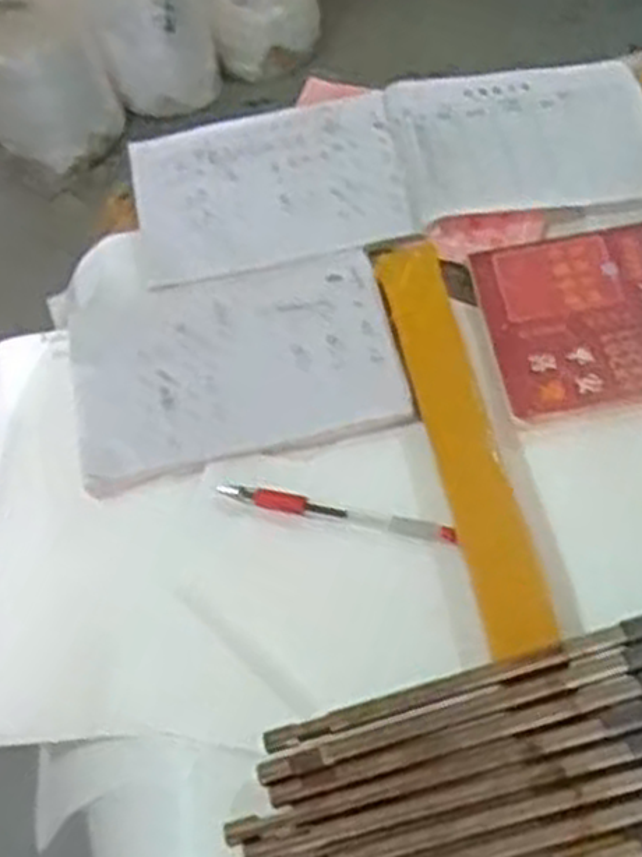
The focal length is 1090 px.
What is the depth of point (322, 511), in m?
0.599
